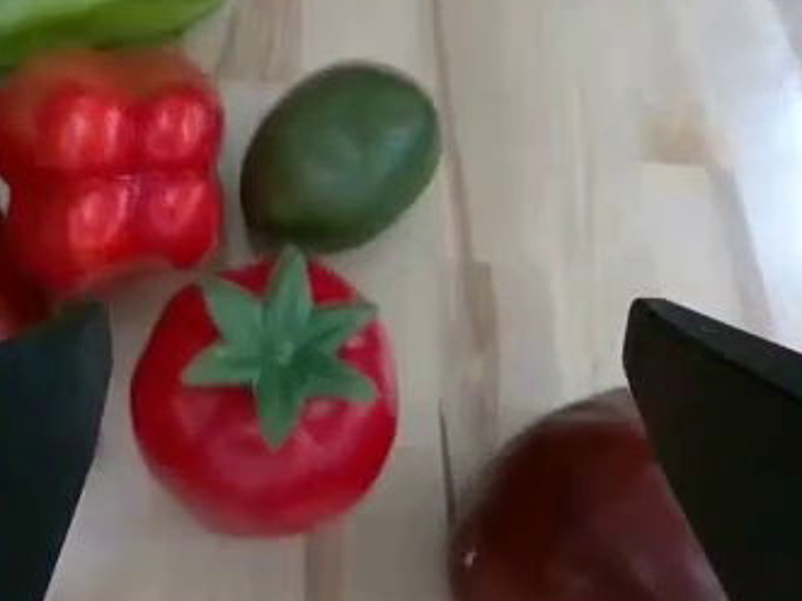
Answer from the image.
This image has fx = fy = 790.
To reach the tomato at (265, 393) starting at the maroon fruit at (585, 529), which would be the wrong way to move in the image, left or right?
[A] left
[B] right
[B]
Suppose the image is rotated so its right edge becomes the top edge. Would the tomato at (265, 393) be above or below the maroon fruit at (585, 529)?
[A] below
[B] above
[A]
